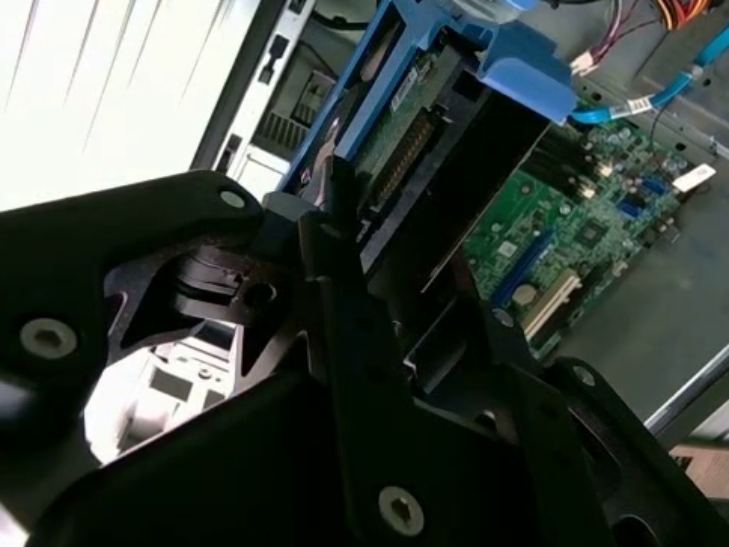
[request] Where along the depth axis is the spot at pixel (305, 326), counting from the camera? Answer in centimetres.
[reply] around 9.4 centimeters
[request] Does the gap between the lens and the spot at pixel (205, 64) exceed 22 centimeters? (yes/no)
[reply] yes
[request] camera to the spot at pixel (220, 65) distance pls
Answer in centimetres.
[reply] around 43.7 centimeters
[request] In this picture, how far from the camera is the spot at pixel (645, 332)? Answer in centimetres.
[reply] around 47.2 centimeters
